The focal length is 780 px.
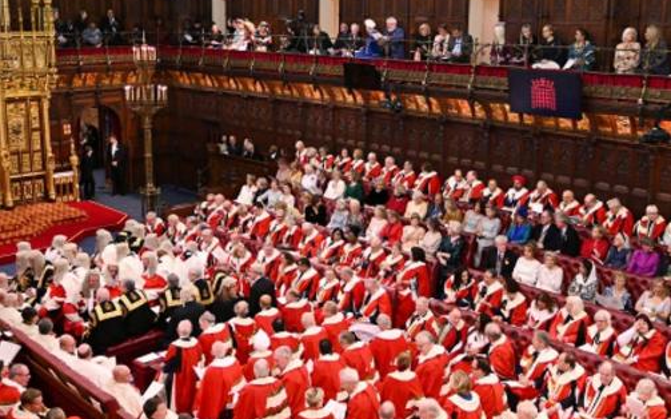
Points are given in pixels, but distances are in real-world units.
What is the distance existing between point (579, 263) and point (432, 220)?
313 centimetres

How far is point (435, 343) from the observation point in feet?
33.9

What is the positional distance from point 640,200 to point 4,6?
17.2 meters

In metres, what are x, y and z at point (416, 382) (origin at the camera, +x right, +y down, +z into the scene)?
(0.98, 2.08, 9.51)

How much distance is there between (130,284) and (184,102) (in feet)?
46.5

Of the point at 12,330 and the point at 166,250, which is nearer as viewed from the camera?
the point at 12,330

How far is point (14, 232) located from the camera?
19.2 m

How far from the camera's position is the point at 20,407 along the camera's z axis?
7.80m

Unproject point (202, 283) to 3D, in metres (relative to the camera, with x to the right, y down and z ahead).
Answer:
(-2.17, 1.19, 12.70)

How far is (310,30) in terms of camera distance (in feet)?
74.7

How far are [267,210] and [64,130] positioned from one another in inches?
364

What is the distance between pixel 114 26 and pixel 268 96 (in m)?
7.17

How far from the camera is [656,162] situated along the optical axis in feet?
50.0

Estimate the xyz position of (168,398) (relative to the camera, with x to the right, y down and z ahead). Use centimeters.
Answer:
(-224, 252, 1054)

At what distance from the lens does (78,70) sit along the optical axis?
23.5 meters

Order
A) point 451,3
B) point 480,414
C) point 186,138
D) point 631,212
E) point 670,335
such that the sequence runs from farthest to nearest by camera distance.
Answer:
point 186,138
point 451,3
point 631,212
point 670,335
point 480,414

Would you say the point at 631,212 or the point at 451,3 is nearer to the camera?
the point at 631,212

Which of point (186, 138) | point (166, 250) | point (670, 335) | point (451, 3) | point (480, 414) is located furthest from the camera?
point (186, 138)

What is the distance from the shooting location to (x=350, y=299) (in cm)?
1278

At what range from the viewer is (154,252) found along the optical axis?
12657mm

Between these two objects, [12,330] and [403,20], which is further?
[403,20]

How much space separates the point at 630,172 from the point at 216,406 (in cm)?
1005

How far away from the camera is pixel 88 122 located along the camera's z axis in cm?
2504
